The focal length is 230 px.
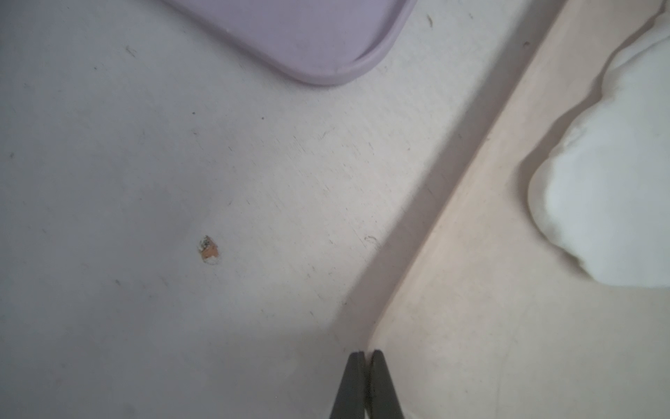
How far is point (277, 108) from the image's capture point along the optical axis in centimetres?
10.4

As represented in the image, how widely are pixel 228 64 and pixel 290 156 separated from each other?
1.88 inches

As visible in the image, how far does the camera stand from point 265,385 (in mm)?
109

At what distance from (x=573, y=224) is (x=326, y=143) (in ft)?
0.373

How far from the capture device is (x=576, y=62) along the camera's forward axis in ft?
0.351

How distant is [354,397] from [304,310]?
0.047 meters

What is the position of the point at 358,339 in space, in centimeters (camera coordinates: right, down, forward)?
(0.8, 5.4, 10.7)

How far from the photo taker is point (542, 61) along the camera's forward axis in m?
0.106

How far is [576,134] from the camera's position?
4.02 inches

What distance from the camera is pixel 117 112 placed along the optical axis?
0.348 feet

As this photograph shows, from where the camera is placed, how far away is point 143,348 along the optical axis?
107 millimetres

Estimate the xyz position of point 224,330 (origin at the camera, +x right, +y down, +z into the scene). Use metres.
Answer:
(-0.054, 0.050, 0.108)

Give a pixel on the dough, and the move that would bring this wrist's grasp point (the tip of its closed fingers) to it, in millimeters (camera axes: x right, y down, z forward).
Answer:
[609,203], offset (117, -55, 7)

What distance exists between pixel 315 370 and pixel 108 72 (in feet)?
0.521

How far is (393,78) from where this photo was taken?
10.4 centimetres
